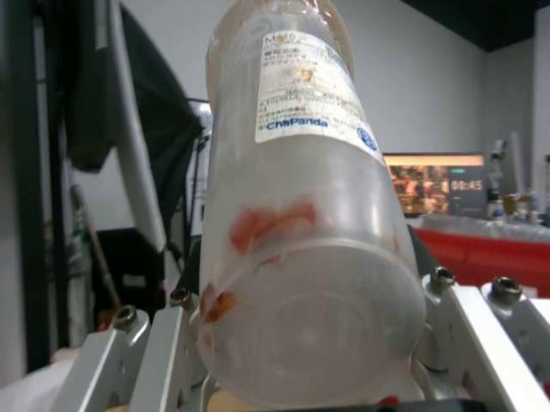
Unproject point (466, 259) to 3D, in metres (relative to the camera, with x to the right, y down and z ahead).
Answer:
(0.188, 0.038, 0.273)

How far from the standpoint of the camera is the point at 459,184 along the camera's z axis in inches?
54.50

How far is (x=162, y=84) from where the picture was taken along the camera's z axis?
102.0 cm

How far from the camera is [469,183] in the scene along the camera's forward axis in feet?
4.52

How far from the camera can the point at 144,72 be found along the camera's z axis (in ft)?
3.11

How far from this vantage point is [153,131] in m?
1.06

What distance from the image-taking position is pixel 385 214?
96 mm

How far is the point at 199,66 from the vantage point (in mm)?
2342

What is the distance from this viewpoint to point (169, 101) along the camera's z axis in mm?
1074

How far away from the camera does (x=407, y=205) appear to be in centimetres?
141.7
